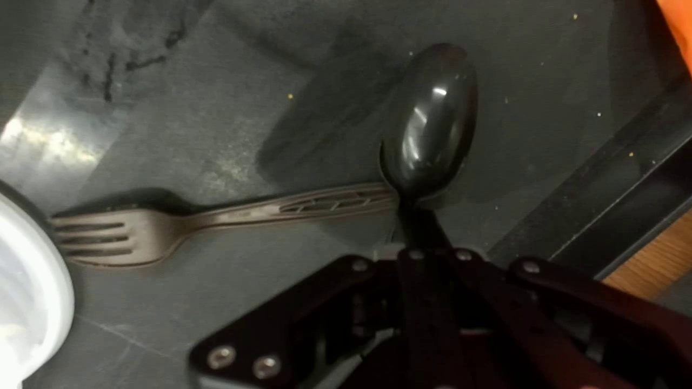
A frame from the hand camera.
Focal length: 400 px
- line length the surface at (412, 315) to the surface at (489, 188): 11.0 centimetres.
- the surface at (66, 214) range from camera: 16.5 centimetres.
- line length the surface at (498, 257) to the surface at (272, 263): 11.1 centimetres.
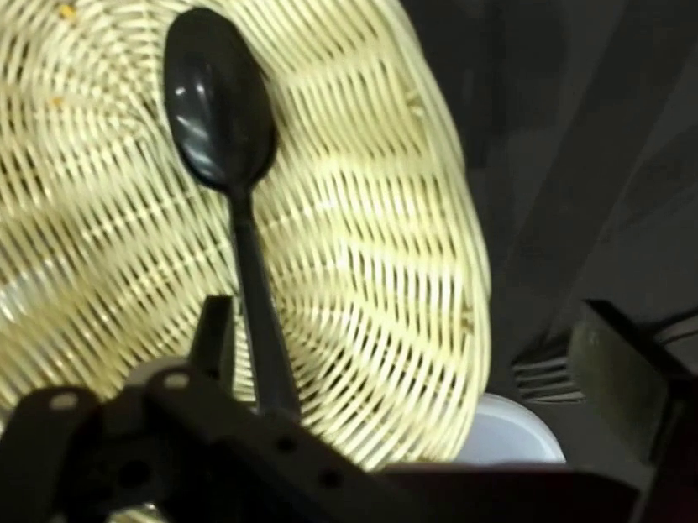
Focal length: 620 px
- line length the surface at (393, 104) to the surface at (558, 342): 14.7 centimetres.
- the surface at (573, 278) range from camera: 26.3 centimetres.
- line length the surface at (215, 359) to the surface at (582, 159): 17.7 centimetres.
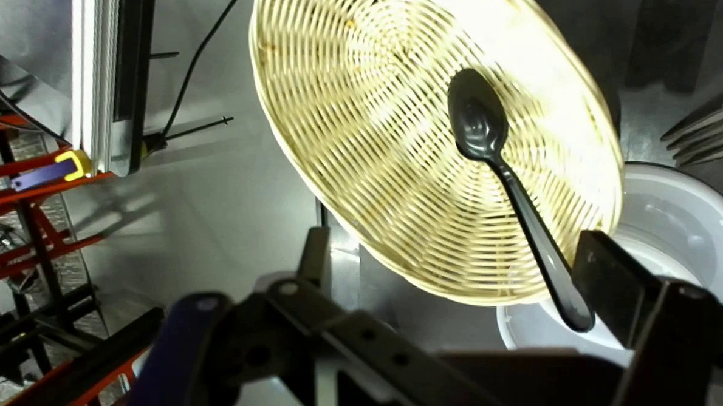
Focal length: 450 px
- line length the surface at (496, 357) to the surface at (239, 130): 147.4 centimetres.
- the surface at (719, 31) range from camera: 20.9 centimetres.
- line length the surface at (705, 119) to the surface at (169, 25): 155.1 centimetres.
